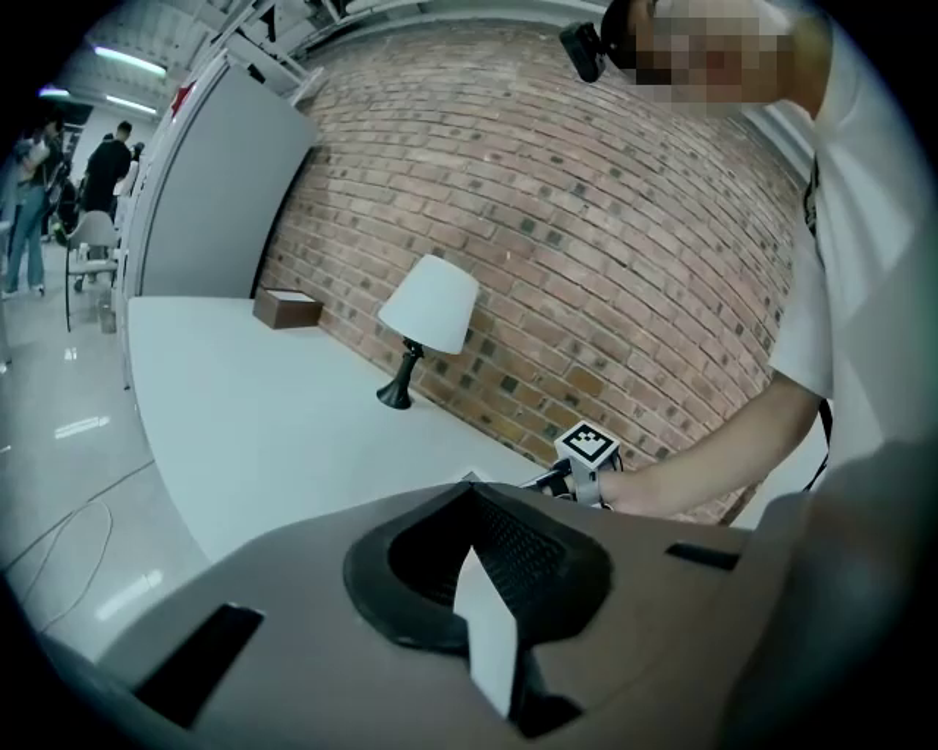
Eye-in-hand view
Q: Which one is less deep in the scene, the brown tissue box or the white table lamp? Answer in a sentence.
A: The white table lamp sits closer.
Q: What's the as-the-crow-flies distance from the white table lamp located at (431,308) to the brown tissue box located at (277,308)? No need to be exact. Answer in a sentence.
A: The distance is about 50 centimetres.
